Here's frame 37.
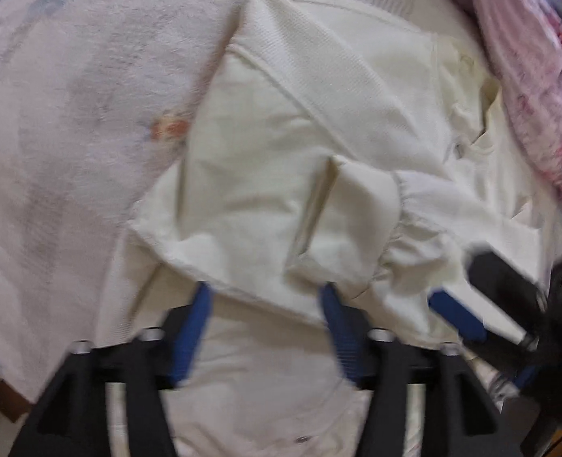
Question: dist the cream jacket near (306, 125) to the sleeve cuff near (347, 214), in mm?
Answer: ~74 mm

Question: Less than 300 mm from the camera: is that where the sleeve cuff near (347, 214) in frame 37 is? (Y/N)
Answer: Y

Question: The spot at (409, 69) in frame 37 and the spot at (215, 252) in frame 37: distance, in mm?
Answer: ~253 mm

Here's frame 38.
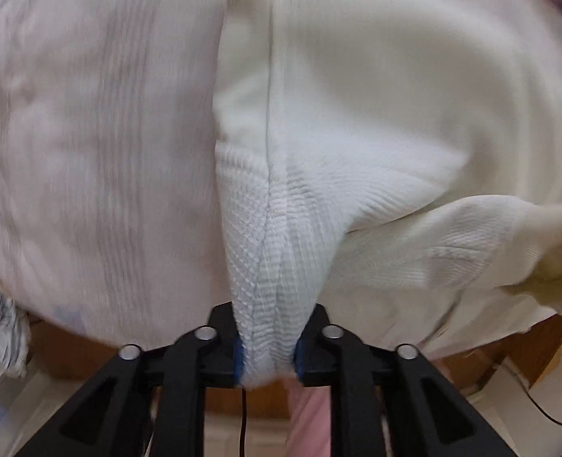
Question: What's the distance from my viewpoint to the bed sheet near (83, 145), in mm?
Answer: ~169 mm

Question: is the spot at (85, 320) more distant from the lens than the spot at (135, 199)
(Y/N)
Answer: Y

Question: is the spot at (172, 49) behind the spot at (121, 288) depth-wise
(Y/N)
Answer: N

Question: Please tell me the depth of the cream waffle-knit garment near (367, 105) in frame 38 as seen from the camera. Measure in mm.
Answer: ~155 mm

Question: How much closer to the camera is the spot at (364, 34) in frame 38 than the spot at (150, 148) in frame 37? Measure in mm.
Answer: 33 mm

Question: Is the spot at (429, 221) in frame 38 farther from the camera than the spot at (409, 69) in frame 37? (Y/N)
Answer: N

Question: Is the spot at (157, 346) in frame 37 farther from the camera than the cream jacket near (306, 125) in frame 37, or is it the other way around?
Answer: the cream jacket near (306, 125) in frame 37

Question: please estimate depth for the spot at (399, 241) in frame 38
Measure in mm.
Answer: ~175 mm

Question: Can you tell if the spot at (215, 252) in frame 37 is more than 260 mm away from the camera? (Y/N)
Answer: N

